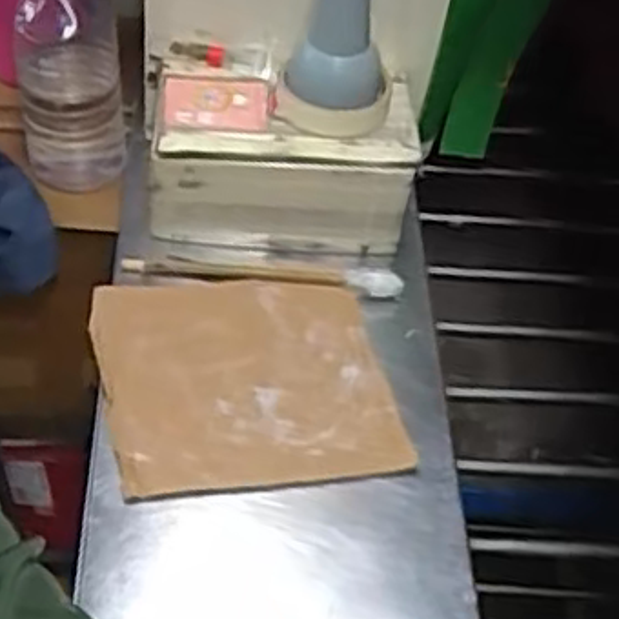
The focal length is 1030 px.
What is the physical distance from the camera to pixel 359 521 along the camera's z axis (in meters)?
0.65

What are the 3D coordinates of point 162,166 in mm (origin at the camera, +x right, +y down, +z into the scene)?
(-107, -105, 755)

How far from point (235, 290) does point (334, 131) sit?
0.14 metres

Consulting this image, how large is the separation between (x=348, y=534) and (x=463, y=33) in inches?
16.95

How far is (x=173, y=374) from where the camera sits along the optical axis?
28.07 inches

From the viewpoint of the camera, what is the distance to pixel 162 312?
75.1 cm

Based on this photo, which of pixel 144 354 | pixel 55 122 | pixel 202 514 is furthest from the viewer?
pixel 55 122

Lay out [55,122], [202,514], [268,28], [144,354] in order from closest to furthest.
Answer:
[202,514]
[144,354]
[268,28]
[55,122]

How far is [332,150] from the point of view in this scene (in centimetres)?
76.5

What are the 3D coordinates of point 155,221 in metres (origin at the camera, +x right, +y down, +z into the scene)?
(-0.119, -0.068, 0.793)

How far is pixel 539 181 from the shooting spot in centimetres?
99.7

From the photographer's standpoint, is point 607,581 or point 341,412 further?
point 607,581

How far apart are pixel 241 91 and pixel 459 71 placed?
0.20m

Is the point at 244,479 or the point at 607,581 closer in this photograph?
the point at 244,479

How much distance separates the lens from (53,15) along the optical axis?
85.8cm

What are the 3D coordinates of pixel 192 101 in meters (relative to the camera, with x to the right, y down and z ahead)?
(-0.091, -0.162, 0.804)

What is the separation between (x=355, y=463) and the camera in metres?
0.67

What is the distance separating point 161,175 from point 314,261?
13.9cm

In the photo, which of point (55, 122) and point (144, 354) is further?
point (55, 122)

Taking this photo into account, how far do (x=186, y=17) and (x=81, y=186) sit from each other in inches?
9.42

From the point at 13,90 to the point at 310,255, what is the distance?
1.404 feet

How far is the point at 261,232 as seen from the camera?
803 millimetres

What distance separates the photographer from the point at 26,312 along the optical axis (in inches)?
41.04
